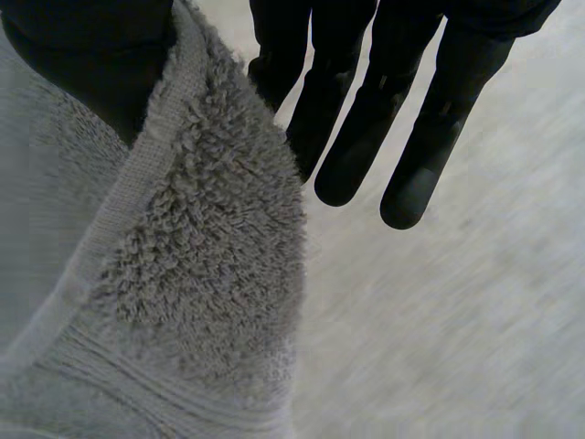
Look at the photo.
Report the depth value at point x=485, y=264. 51.9 cm
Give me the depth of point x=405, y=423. 48.5 cm
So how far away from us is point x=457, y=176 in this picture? 54.9 cm
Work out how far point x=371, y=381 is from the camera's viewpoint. 49.9 cm
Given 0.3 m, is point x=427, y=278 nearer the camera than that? no
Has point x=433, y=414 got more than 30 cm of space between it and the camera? yes
